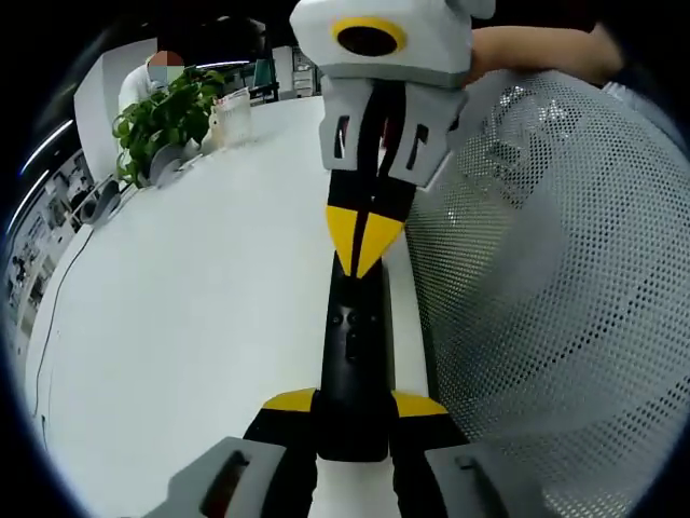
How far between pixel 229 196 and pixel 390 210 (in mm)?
259

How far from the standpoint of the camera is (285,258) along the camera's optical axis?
0.647 feet

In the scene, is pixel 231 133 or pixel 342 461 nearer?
pixel 342 461

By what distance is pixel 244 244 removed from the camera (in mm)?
210

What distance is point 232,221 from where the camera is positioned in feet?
0.769

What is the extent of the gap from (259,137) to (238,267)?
46.3 cm

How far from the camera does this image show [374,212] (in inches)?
5.14

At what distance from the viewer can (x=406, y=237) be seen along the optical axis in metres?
0.217

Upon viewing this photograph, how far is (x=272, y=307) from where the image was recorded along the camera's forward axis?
0.166 metres

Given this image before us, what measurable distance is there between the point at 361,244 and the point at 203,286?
0.502ft

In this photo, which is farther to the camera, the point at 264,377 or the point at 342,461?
the point at 264,377

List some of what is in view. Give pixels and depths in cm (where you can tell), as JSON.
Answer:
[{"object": "white table", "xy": [194, 324], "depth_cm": 15.3}, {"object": "slim black remote", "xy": [356, 356], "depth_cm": 13.2}, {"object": "potted plant", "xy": [162, 119]}]

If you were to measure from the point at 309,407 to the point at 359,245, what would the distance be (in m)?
0.102

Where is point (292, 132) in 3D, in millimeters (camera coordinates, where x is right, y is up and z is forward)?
(-158, 358, 463)

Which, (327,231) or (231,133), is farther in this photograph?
(231,133)

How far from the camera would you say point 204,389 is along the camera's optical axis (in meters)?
0.122

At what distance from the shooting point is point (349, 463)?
0.328 feet

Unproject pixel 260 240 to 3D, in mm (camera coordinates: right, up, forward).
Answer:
(-97, 38, 213)
